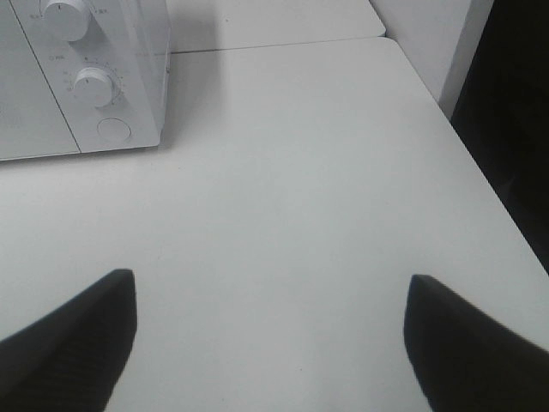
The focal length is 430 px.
Input: In this photo, which way must the power knob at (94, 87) travel vertically to reach the round button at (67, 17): up or down?
A) down
B) up
Output: B)
Input: To place the power knob at the horizontal centre of the image, should we move it left or right?
A) right
B) left
Output: A)
Input: If the round button stays put, must the gripper move to the right to align with it?
A) Yes
B) No
Output: B)
